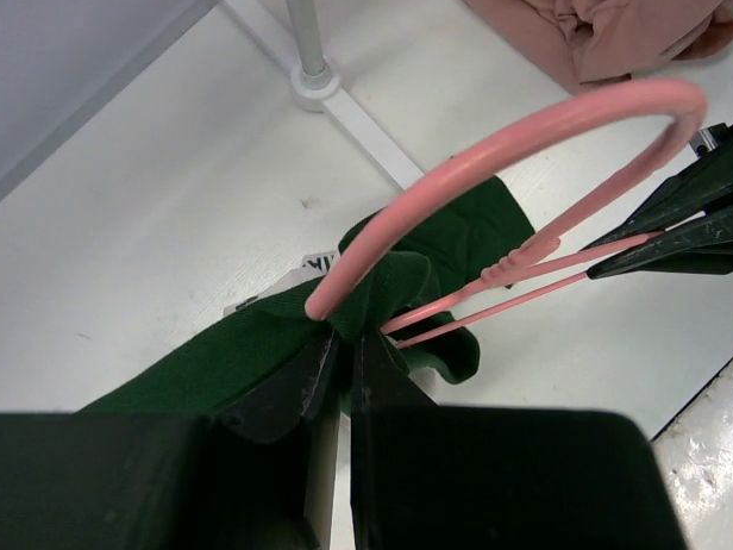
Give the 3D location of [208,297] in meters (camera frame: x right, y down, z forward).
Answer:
(-0.177, 0.025, 0.520)

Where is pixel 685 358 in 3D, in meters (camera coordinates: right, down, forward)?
(0.342, 0.090, 0.493)

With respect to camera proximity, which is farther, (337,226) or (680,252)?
(337,226)

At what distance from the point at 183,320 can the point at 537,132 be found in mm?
505

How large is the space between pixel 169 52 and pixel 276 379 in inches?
22.98

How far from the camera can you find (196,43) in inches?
21.90

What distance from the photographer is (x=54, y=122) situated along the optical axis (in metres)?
0.550

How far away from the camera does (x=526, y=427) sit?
3.3cm

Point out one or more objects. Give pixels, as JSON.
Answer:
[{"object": "hanger", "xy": [500, 137]}]

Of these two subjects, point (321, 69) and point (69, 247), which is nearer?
point (321, 69)

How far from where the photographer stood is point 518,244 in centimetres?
49.3

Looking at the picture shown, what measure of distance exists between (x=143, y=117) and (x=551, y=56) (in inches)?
18.79

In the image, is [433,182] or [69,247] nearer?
[433,182]

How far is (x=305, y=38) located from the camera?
0.439 m

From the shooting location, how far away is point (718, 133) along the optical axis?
0.234m

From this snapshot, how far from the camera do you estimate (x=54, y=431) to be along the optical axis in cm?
3.4

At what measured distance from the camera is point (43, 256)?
0.533m

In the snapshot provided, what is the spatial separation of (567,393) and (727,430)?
0.552ft
